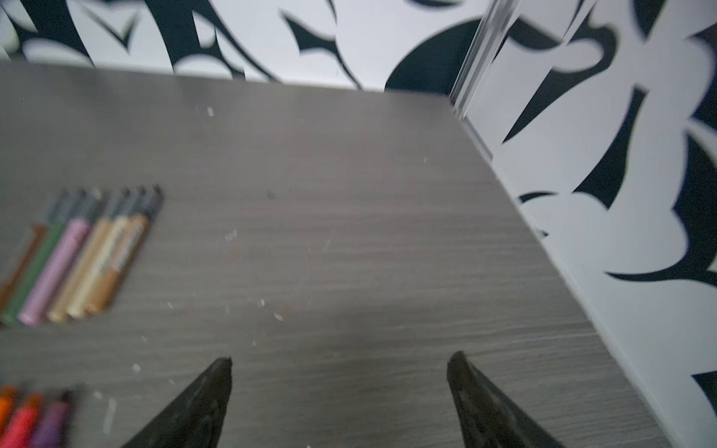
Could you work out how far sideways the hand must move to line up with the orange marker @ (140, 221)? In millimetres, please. left 179
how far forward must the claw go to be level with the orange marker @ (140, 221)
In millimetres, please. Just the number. 142
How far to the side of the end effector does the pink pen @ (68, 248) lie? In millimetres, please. left 219
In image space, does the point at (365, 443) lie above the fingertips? no
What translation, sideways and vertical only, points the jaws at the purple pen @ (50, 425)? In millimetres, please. left 170, down 75
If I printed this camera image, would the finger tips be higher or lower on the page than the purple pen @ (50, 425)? higher
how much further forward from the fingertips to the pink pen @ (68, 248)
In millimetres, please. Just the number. 113
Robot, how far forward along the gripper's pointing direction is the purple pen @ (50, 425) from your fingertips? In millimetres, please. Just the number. 21
